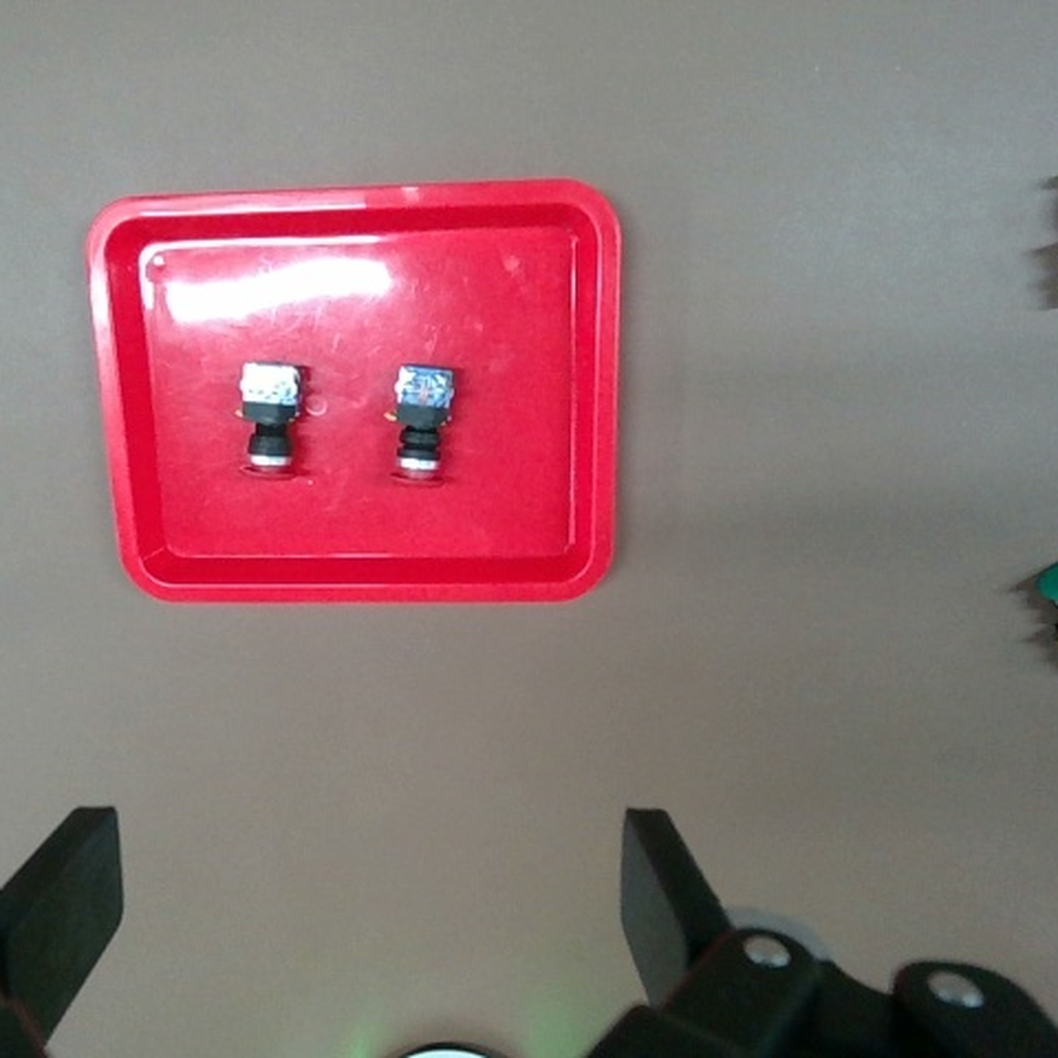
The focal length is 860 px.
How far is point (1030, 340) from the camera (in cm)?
54.0
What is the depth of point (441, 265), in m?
0.551
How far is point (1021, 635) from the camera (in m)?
0.590
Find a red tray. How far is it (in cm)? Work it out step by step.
Pixel: (490, 281)
Endpoints: (102, 391), (616, 391)
Apparent size = 616 - 102 = 514 px
Real size ≈ 33.3 cm
Depth = focal length × real size / apparent size = 860 × 33.3 / 514 = 55.7 cm
